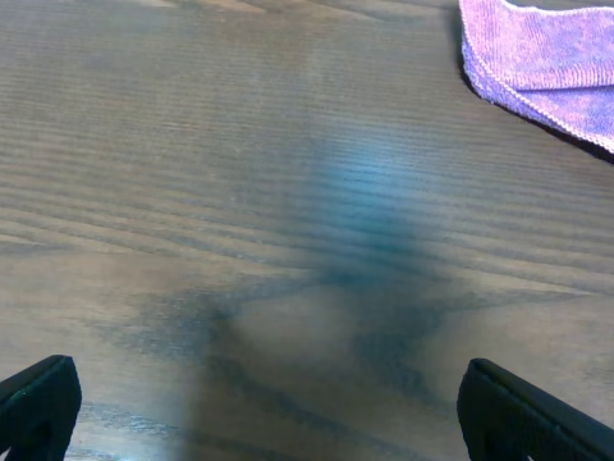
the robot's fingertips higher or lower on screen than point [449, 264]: lower
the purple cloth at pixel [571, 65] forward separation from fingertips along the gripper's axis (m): 0.188
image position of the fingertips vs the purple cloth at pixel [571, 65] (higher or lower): lower
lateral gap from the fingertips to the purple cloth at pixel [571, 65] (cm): 17.9 to the right
